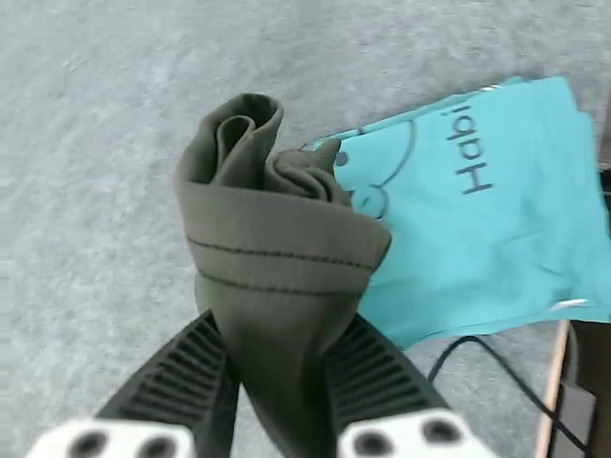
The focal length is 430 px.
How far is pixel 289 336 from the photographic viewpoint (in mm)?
101

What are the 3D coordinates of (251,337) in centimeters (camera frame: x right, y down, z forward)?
(-1.1, 2.7, 10.2)

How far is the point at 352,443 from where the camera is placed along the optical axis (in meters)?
0.073

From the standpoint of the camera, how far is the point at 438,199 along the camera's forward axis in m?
0.255

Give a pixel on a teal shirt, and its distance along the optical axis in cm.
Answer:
(477, 211), 25.1 cm

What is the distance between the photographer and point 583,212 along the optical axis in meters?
0.246

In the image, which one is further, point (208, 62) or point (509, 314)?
point (208, 62)

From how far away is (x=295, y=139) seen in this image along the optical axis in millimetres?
299

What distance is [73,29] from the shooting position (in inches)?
13.96

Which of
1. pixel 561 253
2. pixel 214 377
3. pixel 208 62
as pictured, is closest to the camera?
pixel 214 377

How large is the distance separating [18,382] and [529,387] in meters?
0.400

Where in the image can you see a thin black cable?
[503, 365]

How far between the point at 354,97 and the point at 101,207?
0.710 ft

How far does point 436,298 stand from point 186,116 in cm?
21.8

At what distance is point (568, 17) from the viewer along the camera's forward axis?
0.825 feet

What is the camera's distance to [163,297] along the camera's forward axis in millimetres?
333

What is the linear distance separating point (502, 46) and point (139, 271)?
0.296 m

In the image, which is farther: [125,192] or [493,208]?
[125,192]

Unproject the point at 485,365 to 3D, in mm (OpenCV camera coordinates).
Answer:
(114, 88, 268)
